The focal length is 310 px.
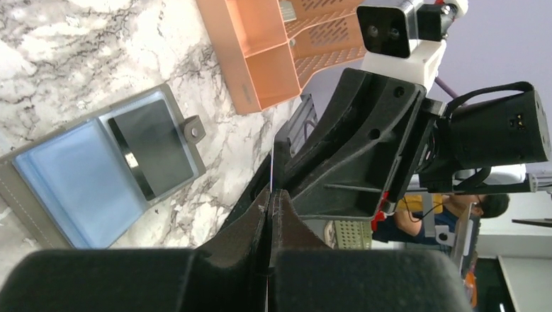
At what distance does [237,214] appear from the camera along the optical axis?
1.513 feet

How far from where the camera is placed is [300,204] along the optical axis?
193 millimetres

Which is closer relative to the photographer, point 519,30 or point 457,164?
point 457,164

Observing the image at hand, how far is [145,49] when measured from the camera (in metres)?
0.322

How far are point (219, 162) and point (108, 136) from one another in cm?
18.0

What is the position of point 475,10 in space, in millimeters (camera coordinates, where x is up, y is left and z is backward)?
(287, -393, -584)

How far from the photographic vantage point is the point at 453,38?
62.2 centimetres

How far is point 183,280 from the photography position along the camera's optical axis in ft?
0.106

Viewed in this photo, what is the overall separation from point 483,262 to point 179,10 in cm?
368.4

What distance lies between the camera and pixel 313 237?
0.279 ft

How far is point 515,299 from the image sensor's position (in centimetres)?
264.0

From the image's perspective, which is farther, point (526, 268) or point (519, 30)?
point (526, 268)

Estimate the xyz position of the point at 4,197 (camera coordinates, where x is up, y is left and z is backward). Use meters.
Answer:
(-0.027, 0.175, -0.203)

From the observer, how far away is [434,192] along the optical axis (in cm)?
33.7

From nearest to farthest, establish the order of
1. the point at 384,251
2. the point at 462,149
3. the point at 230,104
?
the point at 384,251 < the point at 462,149 < the point at 230,104

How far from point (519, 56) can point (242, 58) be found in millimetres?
576

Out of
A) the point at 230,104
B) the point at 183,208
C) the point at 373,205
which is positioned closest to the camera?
the point at 373,205

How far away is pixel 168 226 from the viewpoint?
13.13 inches

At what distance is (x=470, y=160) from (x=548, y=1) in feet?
1.746

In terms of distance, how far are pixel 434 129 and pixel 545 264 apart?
372.1 cm

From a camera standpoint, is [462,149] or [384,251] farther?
[462,149]

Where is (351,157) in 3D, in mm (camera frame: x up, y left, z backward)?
(-1, -49, -197)

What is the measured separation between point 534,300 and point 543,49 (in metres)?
3.050
